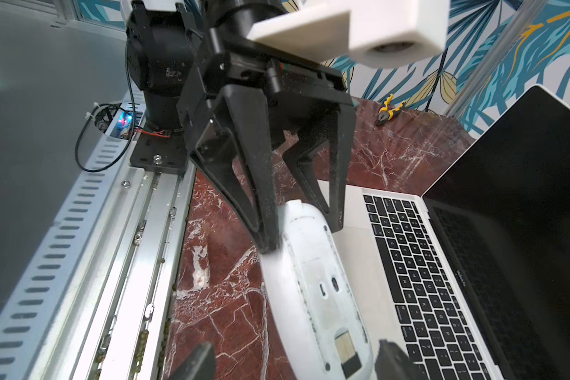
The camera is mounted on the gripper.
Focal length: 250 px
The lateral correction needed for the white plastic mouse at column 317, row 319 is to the right.
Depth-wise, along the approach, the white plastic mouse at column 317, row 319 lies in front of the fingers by 3.0 centimeters.
